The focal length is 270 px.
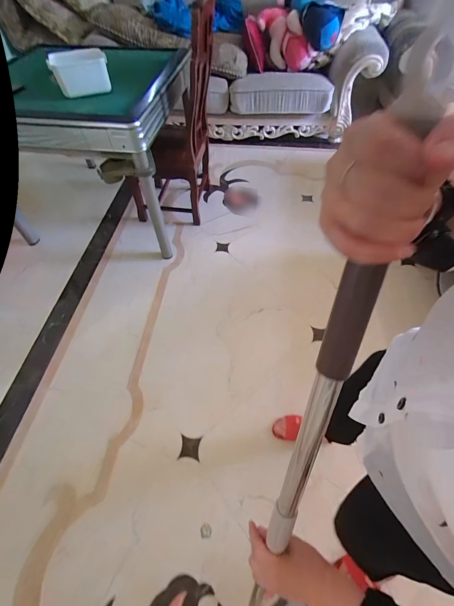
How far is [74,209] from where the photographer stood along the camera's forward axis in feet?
6.059

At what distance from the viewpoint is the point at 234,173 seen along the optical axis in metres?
2.002

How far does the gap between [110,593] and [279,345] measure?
1.046m

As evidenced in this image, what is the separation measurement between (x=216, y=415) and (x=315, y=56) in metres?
2.247

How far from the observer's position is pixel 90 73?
1.026m

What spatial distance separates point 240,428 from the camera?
1082 millimetres

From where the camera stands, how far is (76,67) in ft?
3.284

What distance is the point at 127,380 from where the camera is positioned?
1.152 meters

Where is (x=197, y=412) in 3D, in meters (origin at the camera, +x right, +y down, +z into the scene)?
(-0.122, 0.447, 1.094)

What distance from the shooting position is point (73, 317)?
133.7cm

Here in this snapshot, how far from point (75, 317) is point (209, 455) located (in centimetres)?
91.3

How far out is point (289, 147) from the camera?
7.199 ft

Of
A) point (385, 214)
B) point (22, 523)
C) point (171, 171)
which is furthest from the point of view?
point (171, 171)

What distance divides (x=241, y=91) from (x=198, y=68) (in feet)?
2.921

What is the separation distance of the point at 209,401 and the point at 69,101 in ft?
4.423

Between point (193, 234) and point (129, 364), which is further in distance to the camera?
point (193, 234)

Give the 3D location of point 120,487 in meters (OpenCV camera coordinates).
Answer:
(-0.381, 0.661, 0.958)

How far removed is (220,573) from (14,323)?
1307mm

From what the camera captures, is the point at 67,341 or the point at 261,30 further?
the point at 261,30

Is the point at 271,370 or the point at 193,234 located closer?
the point at 271,370

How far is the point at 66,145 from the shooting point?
106.1cm

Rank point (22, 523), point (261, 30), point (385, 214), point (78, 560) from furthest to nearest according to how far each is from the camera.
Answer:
1. point (261, 30)
2. point (22, 523)
3. point (78, 560)
4. point (385, 214)

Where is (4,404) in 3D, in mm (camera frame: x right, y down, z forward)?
(-981, 446, 1174)
